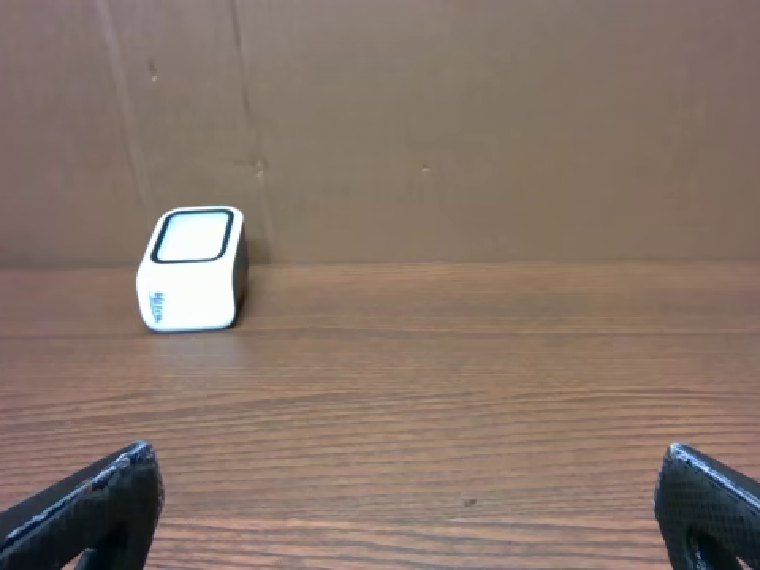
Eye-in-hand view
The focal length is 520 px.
remaining TCP advance to the small white box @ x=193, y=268: 0.37 m
the small white box sideways correction: 0.20 m to the left
